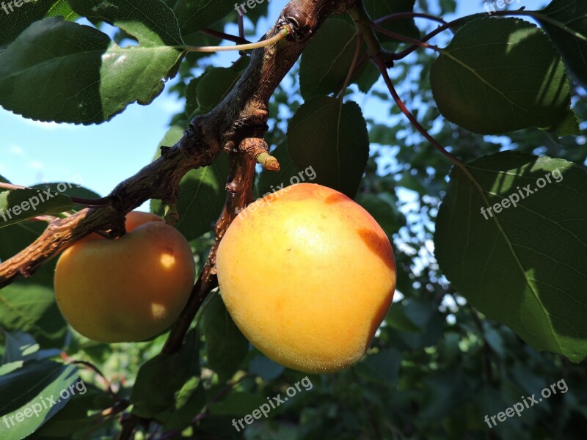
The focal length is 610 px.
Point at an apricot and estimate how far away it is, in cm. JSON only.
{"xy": [307, 277], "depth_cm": 15.8}
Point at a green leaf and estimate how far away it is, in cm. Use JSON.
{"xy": [500, 78], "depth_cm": 20.1}
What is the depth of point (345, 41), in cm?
23.9
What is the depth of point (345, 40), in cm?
23.9
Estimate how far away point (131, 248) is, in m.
0.20
